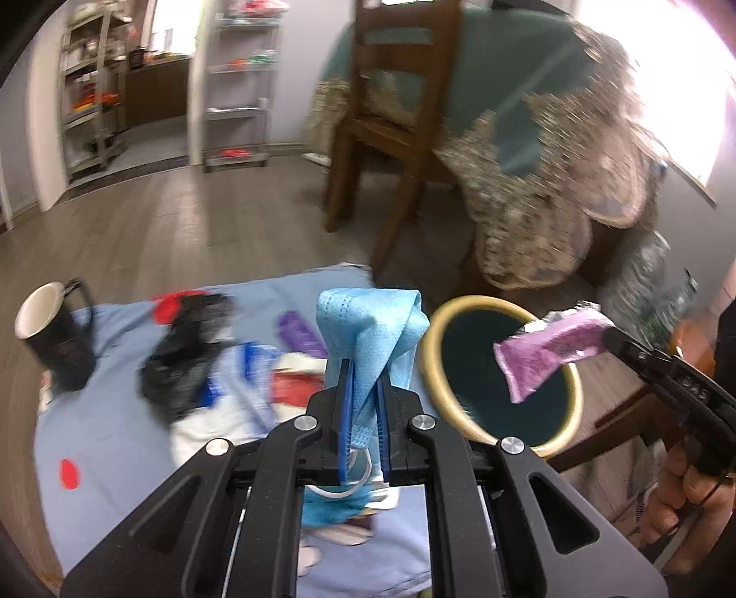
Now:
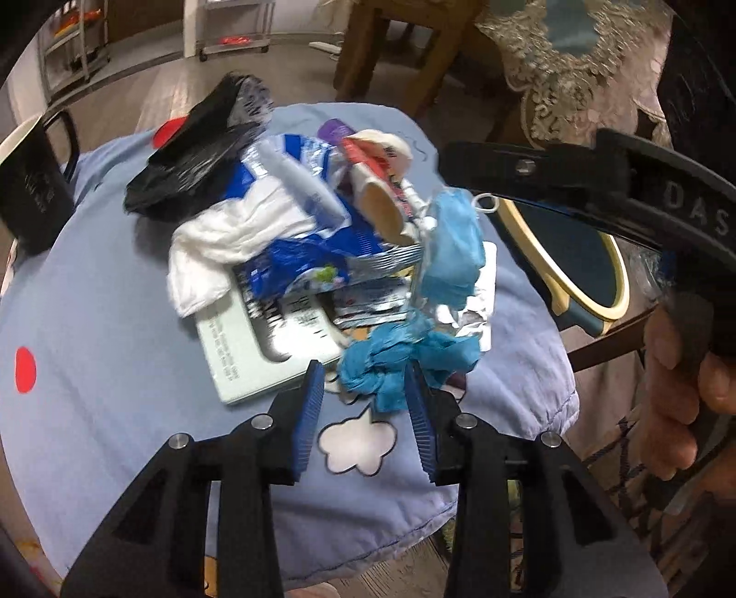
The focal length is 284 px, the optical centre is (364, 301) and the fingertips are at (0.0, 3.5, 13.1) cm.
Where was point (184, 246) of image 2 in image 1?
[179, 435]
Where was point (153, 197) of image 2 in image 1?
[157, 395]
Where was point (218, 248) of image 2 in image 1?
[200, 442]
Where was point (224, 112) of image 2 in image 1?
[195, 333]
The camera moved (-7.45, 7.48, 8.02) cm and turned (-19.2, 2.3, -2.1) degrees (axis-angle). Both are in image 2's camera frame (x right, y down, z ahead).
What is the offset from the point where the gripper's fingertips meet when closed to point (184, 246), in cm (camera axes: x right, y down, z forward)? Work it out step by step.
In image 1: (179, 435)
Lens distortion: too large to triangulate
Estimated depth: about 13.5 cm
Right of the camera: about -10.2 cm
Down from the camera: about -3.1 cm
Offset = (right, down, depth) - fingertips = (-10.2, -3.1, 13.5) - (0.0, 3.5, 13.1) = (-10.2, -6.6, 0.4) cm
Would the fingertips close on that exact spot? no
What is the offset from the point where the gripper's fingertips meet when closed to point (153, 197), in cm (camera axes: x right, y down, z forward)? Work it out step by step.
In image 1: (157, 395)
Lens distortion: too large to triangulate
Estimated depth: about 12.7 cm
Right of the camera: about -12.7 cm
Down from the camera: about -6.3 cm
Offset = (right, down, depth) - fingertips = (-12.7, -6.3, 12.7) - (0.0, 3.5, 13.1) = (-12.7, -9.8, -0.4) cm
Would the fingertips close on that exact spot? no
